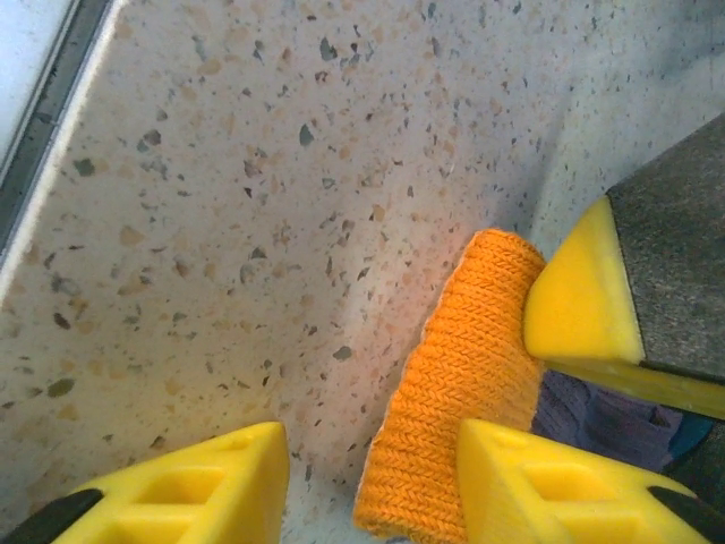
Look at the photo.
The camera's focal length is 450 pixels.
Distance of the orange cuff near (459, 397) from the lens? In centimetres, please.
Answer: 10.4 centimetres from the camera.
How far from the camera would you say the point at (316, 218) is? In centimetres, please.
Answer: I'd estimate 9.0 centimetres.
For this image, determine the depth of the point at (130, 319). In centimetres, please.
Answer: Roughly 7.1 centimetres from the viewpoint.
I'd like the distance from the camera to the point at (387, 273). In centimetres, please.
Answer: I'd estimate 10.6 centimetres.
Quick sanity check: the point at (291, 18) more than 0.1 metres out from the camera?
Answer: Nope
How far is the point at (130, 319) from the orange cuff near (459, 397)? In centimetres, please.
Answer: Just about 7.2 centimetres.
